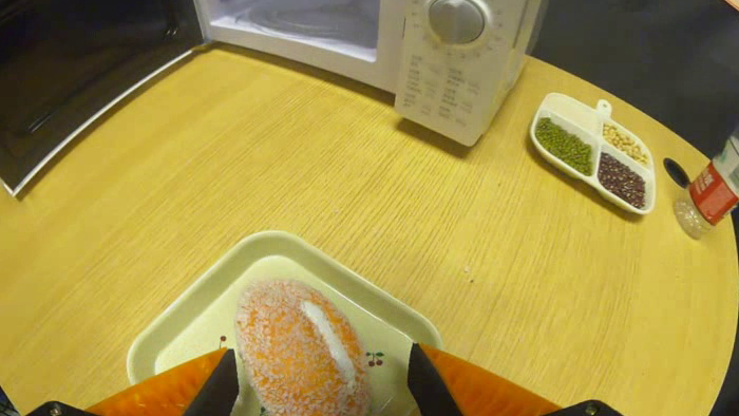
what depth is the spot at (x=43, y=140) at
Measure in m. Tell me briefly.
Roughly 0.230 m from the viewpoint.

The spot at (x=399, y=391) is less than 0.079 m from camera, true? True or false?
false

Depth estimate for the spot at (x=481, y=291), please. Measure in m. Tell me briefly.
Somewhere near 0.211 m.

What is the direct line distance between the spot at (x=399, y=391) and the spot at (x=484, y=333)? Measure in m. Tell me briefly.
About 0.067 m apart.

Depth of the spot at (x=561, y=223) from the viewer? Measure in m. Tell me briefly.
About 0.248 m.

